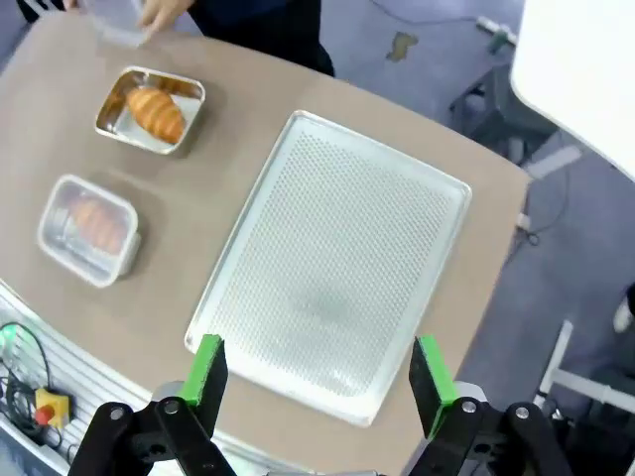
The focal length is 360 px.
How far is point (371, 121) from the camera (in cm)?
54.5
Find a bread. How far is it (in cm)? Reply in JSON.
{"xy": [153, 108], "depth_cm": 50.2}
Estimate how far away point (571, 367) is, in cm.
136.0
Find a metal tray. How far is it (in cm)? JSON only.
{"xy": [329, 267], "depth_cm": 52.3}
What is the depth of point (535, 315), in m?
1.387
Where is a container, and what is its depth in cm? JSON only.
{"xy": [86, 230], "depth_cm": 48.7}
